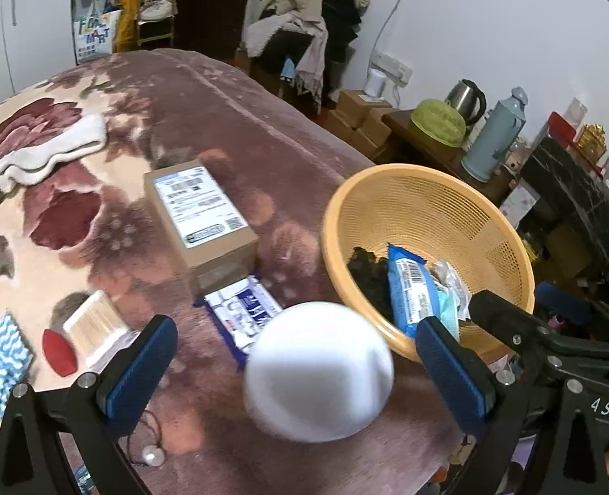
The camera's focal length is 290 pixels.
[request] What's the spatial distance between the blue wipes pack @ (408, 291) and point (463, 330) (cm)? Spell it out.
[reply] twelve centimetres
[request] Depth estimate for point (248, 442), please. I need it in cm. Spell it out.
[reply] twenty-three centimetres
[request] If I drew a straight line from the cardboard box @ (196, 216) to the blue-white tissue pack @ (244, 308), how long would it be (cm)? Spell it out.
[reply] twelve centimetres
